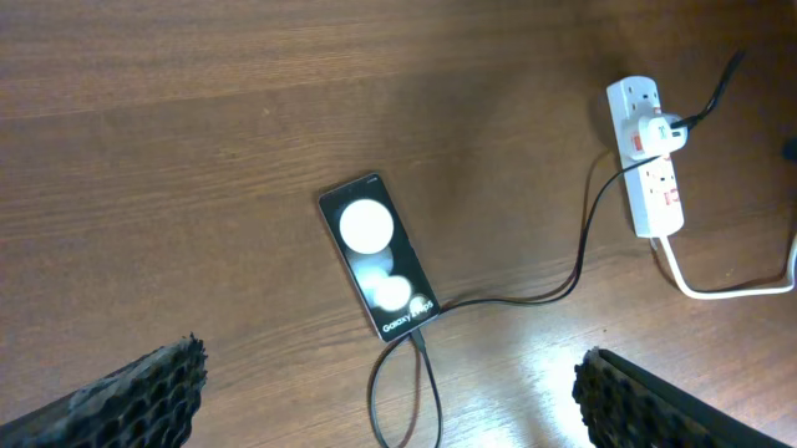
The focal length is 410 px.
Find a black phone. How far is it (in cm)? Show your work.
Position in the image: (358, 210)
Endpoints: (346, 183), (412, 328)
Size in the image = √((412 - 346)² + (328 - 183)²) = 159 px
Physical size ≈ 16.5 cm
Depth = focal length × physical size / size in the image = 410 × 16.5 / 159 = 42.5 cm
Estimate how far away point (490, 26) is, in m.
0.486
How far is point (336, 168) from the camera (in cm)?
42.0
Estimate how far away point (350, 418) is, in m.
0.409
